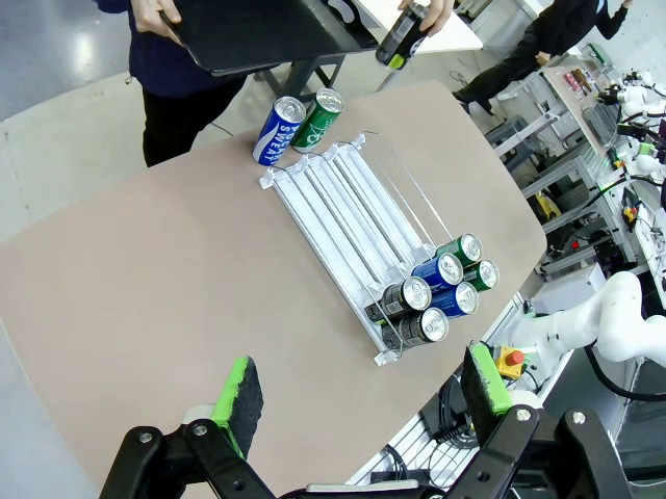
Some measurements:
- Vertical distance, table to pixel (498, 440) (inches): 19.1
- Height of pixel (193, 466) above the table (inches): 17.1
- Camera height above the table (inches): 21.7
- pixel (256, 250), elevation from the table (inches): 0.0
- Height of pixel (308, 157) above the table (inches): 0.8
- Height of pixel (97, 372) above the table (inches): 0.0
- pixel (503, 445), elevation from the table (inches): 19.2
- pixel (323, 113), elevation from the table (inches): 4.6
